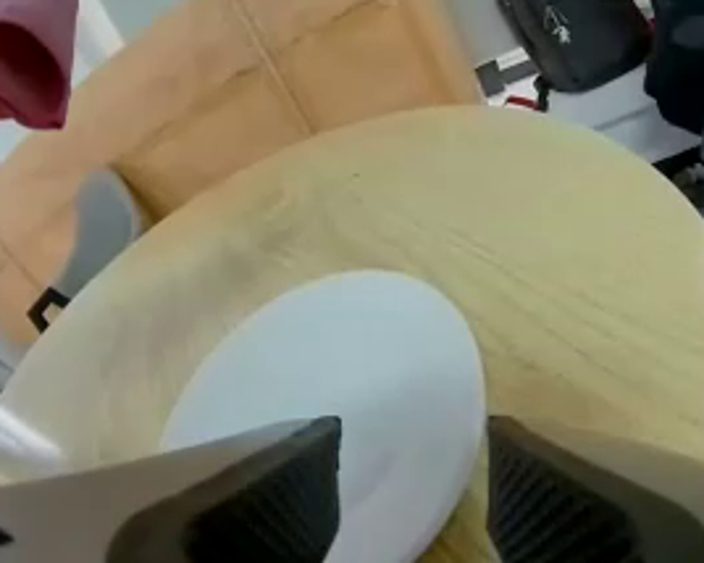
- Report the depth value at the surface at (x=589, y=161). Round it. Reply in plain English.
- I'd estimate 8 in.
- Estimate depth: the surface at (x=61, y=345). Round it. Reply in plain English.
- Approximately 15 in.
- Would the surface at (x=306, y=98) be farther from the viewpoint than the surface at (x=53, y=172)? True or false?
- False.
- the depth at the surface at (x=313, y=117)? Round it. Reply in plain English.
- 35 in or so.
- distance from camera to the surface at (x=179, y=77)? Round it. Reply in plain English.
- Approximately 33 in.
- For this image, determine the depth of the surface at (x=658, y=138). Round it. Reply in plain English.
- Its depth is about 34 in.
